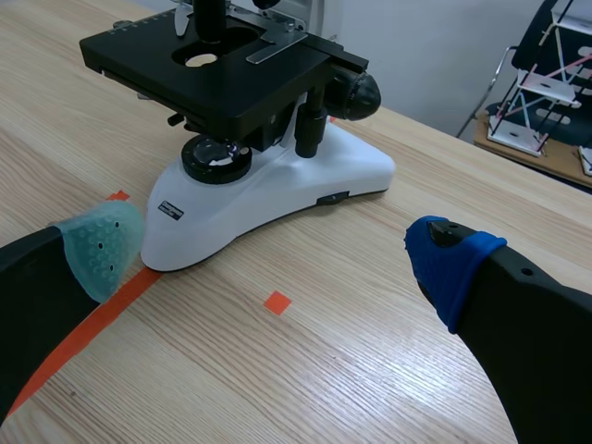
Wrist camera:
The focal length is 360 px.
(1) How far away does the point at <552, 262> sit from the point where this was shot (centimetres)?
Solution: 41.8cm
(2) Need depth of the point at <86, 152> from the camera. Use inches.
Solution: 17.3in
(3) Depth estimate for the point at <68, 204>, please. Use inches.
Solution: 15.1in
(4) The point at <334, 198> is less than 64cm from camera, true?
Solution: yes
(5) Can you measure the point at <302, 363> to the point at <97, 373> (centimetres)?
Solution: 16.4cm
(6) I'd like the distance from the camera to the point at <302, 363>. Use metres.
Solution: 0.307m
